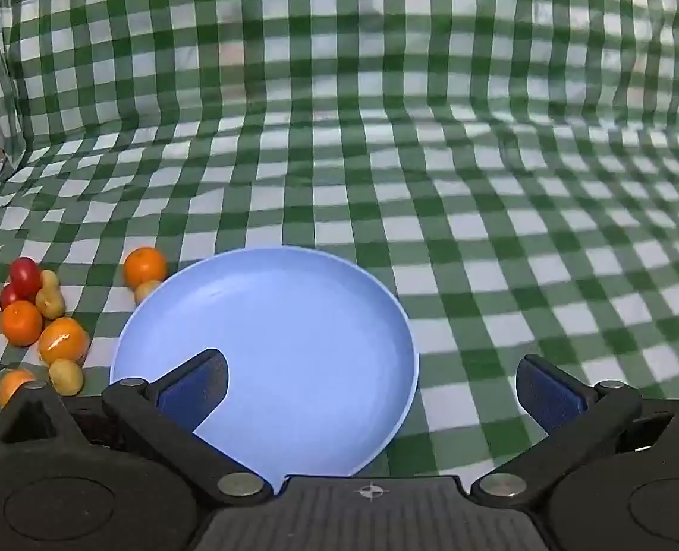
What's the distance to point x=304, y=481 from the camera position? Approx. 6.1 cm.
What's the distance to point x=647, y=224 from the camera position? Approx. 39.4 cm.
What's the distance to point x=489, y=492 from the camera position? Approx. 5.6 cm.
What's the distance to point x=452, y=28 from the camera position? Approx. 51.6 cm.
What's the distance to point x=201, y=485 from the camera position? Approx. 5.9 cm.
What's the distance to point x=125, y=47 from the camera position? Approx. 49.6 cm.
